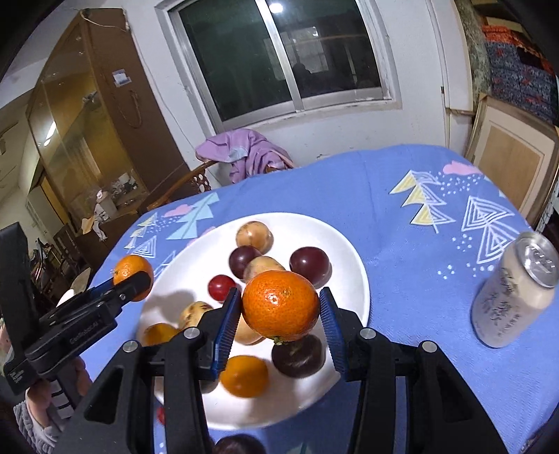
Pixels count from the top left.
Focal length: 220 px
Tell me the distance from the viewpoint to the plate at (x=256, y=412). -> 122 millimeters
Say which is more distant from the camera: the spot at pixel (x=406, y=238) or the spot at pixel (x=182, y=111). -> the spot at pixel (x=182, y=111)
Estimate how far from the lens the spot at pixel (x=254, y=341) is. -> 178 millimeters
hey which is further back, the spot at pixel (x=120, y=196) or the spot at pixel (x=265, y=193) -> the spot at pixel (x=120, y=196)
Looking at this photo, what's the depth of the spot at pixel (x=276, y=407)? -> 122 millimeters
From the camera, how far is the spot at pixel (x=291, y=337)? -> 104 millimeters
